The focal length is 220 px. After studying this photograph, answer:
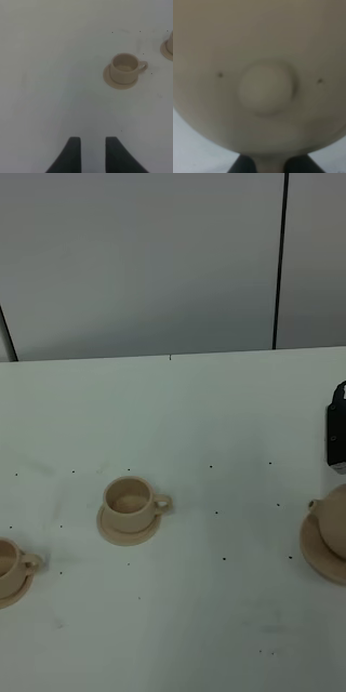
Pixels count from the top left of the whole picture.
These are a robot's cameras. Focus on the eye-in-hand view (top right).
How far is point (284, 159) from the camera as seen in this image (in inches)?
3.72

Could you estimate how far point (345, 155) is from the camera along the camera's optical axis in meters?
0.164

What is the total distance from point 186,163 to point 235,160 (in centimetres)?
11.2

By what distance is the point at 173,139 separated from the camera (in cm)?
17.2

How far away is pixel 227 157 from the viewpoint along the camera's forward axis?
0.581 ft

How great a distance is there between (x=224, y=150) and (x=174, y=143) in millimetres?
39

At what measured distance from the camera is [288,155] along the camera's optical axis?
3.69 inches

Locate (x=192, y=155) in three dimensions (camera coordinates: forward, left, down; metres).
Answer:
(0.179, 0.054, 0.056)

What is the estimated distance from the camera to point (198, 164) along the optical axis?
0.600ft

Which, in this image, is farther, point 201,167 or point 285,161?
point 201,167

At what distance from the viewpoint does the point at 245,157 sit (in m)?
0.090

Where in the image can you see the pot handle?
(269, 164)

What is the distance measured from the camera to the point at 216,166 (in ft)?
0.600

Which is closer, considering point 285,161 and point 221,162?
point 285,161

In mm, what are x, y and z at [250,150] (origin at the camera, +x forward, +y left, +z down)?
(94, 4, 27)

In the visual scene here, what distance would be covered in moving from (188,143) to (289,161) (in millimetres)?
104

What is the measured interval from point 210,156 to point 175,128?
0.119 ft
